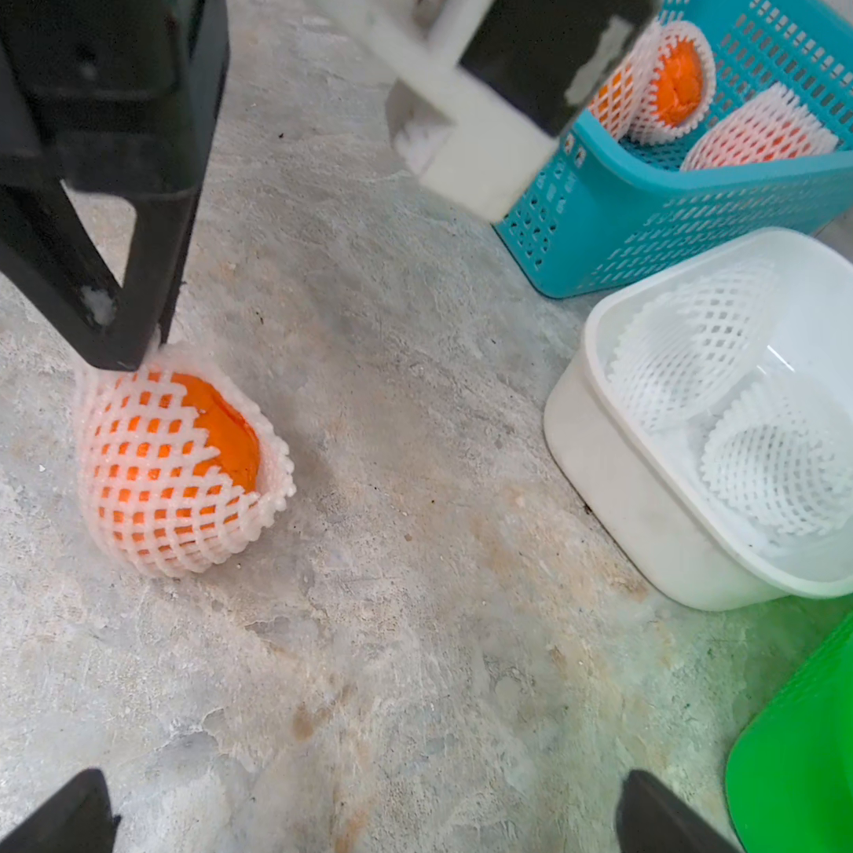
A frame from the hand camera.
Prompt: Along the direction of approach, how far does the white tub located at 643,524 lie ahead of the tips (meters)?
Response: 0.165

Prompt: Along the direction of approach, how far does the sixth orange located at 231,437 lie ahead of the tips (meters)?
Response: 0.119

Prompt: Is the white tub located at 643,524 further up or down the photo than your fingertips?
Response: up

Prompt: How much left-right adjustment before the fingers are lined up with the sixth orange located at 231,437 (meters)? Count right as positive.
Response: -0.047

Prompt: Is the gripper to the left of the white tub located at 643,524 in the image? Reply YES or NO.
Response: YES

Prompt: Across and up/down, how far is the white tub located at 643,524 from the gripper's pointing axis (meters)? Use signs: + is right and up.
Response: (0.140, -0.042)

